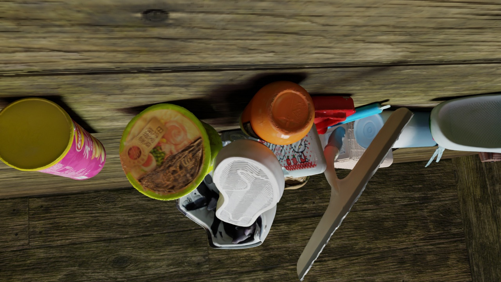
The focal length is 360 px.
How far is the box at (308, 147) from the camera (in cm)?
53.1
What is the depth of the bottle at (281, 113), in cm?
41.9
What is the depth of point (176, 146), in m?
0.42
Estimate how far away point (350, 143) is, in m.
0.62
